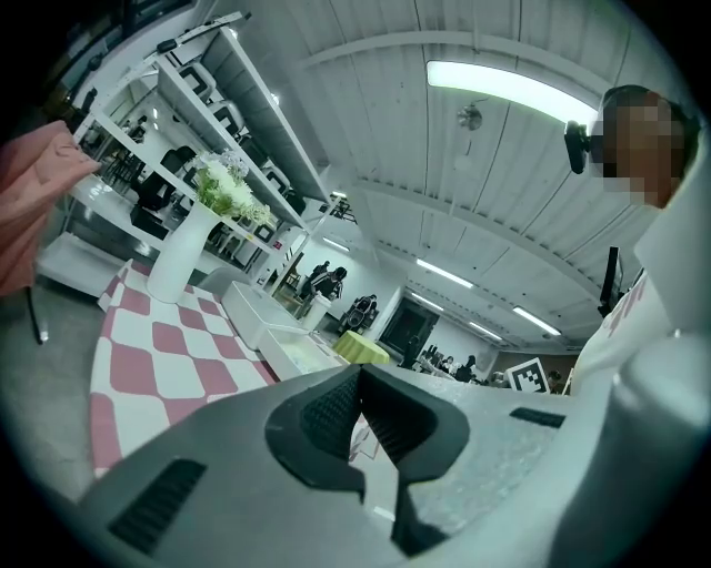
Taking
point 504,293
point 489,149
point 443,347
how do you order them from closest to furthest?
1. point 489,149
2. point 504,293
3. point 443,347

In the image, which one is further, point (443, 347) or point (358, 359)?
point (443, 347)

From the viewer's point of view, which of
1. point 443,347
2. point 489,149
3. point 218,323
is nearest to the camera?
point 218,323

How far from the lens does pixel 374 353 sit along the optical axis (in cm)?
172.3

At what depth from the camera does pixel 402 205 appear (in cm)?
282.4

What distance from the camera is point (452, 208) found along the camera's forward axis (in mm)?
1908

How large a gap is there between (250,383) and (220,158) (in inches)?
19.75

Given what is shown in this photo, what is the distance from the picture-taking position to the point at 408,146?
1.724m

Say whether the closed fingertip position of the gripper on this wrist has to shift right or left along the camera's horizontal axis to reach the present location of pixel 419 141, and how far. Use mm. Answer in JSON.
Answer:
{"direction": "right", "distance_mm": 719}

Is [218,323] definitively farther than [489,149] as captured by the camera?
No

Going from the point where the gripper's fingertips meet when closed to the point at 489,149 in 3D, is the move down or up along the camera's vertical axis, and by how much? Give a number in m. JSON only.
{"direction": "up", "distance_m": 1.378}

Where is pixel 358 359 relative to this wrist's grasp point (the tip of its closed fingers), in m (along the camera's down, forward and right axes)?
(0.784, 1.569, 0.000)

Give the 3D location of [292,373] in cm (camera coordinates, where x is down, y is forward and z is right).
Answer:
(19.5, 31.5, -13.7)

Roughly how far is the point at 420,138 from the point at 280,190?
1.671 meters

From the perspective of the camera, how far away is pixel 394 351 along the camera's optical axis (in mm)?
5124

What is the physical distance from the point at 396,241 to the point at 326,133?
9.509ft

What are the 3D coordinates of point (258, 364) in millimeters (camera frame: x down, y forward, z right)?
(196, 337, -233)

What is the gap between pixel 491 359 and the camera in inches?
164.54

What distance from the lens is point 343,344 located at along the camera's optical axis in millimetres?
1819

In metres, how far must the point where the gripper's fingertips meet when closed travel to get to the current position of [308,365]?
0.430

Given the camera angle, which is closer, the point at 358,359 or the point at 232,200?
the point at 232,200

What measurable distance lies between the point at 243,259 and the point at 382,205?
12.268 ft

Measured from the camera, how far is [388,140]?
178.0 centimetres

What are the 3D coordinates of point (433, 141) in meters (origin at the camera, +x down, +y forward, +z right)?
(-1.576, 1.465, 0.857)

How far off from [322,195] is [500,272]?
10.919ft

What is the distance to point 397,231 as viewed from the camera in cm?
372.5

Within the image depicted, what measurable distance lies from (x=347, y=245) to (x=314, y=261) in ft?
4.289
